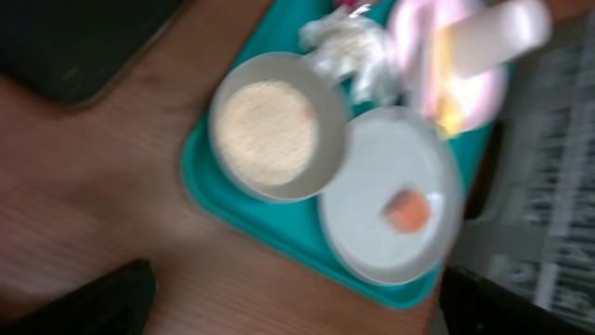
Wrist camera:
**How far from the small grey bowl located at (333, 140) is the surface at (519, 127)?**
27.5 cm

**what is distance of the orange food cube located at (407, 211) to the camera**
31.5 cm

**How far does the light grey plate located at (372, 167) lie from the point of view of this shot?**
32.5 cm

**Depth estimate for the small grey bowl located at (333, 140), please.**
28.0 cm

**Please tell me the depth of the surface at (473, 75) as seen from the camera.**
37.4 cm

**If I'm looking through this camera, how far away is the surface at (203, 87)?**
26.5 cm

